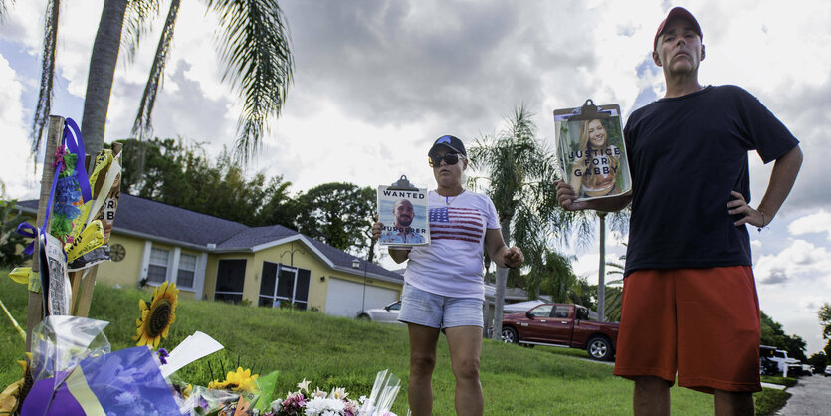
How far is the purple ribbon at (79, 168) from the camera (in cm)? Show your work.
Opposite edges: (68, 118), (86, 201)
Physical span ~ 24.1 cm
Apparent span = sqrt((86 - 68)**2 + (201 - 118)**2) = 85 px
Focal length ~ 520 px
Depth = focal length * physical span / apparent span = 520 * 24.1 / 85 = 147.4 cm
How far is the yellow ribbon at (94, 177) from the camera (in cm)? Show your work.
Opposite edges: (107, 149), (76, 236)
Physical span ~ 27.5 cm
Apparent span = sqrt((107 - 76)**2 + (236 - 149)**2) = 92 px
Depth = focal length * physical span / apparent span = 520 * 27.5 / 92 = 155.4 cm
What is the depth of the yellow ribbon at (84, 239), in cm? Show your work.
Opposite edges: (64, 251), (104, 229)
Physical span ~ 12.4 cm
Apparent span = sqrt((104 - 64)**2 + (251 - 229)**2) = 46 px
Depth = focal length * physical span / apparent span = 520 * 12.4 / 46 = 140.2 cm
